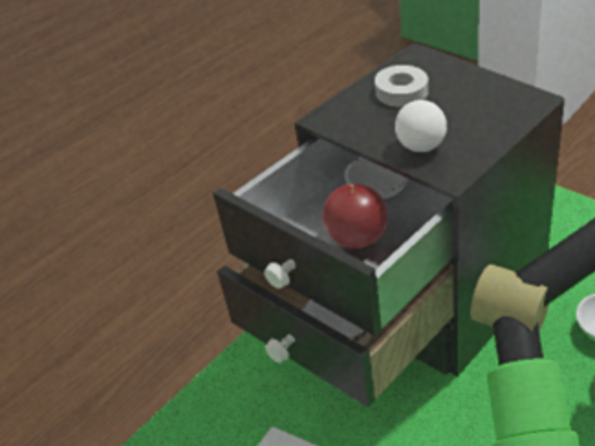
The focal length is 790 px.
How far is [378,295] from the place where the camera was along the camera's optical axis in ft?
2.616

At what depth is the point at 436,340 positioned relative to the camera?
990 mm

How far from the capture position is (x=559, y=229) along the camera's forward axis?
1207 mm

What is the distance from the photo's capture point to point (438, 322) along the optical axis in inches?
37.00

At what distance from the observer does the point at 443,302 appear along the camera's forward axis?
36.57 inches

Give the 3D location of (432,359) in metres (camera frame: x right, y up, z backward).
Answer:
(0.174, -0.178, -1.021)

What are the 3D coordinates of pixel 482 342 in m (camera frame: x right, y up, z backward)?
(0.246, -0.163, -1.045)

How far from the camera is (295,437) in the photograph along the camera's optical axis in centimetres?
99.6

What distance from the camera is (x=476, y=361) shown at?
1.042m

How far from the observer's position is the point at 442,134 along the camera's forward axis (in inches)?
33.87

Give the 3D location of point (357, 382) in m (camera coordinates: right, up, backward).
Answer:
(0.065, -0.174, -0.865)

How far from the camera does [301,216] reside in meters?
0.983
